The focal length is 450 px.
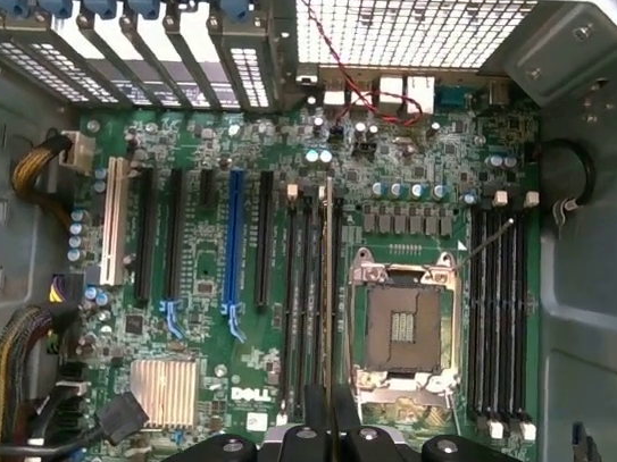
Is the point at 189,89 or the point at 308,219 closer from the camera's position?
the point at 189,89

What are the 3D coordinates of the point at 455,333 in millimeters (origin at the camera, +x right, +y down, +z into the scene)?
(99, 69, 303)

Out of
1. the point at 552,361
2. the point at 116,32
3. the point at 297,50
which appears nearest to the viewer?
the point at 116,32

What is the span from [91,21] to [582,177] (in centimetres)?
27.9

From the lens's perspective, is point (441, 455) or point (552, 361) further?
point (552, 361)

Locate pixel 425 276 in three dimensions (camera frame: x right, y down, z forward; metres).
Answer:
(0.079, 0.031, 0.306)

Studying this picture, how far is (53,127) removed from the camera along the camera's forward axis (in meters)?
0.29

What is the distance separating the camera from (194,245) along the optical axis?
308 mm

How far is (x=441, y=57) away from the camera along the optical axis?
0.26 meters

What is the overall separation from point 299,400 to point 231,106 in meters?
0.20

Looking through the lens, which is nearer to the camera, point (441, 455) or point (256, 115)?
point (441, 455)

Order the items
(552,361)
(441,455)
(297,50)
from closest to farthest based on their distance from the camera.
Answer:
1. (441,455)
2. (297,50)
3. (552,361)

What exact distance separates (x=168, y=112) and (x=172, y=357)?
17.1 cm

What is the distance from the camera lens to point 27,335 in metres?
0.22

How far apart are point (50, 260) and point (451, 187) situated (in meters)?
0.28

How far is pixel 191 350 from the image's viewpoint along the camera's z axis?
0.30 metres

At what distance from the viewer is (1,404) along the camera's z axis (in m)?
0.22

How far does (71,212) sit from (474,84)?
0.29 m

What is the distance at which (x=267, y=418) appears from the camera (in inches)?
11.77

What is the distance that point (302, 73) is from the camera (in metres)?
0.29

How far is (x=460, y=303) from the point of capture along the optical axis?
305 mm

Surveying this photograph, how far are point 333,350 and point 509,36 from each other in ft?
0.70

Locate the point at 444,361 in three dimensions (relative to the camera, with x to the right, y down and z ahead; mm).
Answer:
(91, 88, 301)
